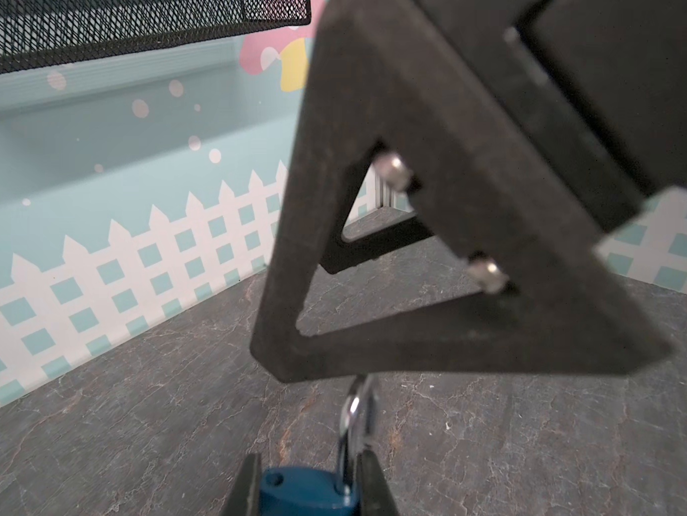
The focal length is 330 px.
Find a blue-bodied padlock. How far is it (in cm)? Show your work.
Pixel: (306, 499)
Opposite edges: (263, 475), (355, 485)
Apparent span = √((355 − 263)² + (485 − 475)²) = 93 px
Actual span ≈ 2.2 cm
Depth = focal length × actual span / apparent span = 330 × 2.2 / 93 = 7.8 cm
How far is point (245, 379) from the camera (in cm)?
42.1
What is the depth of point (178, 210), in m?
0.542
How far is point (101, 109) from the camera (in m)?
0.438
